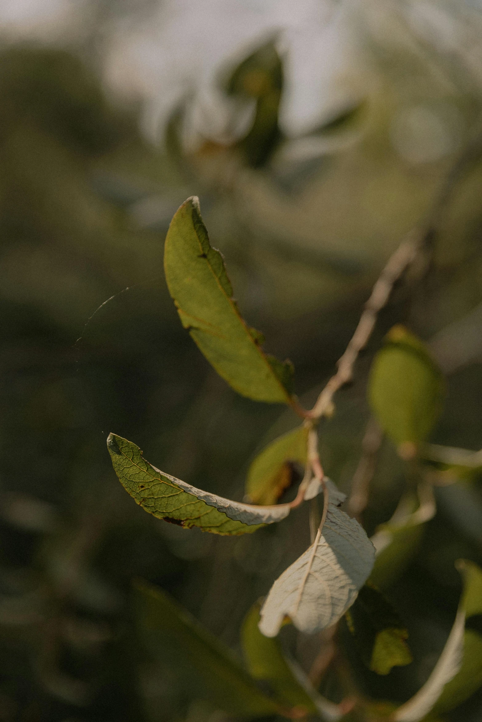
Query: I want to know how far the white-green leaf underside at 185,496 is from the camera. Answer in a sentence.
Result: Seen from the camera, the white-green leaf underside at 185,496 lies at a depth of 14.9 centimetres.
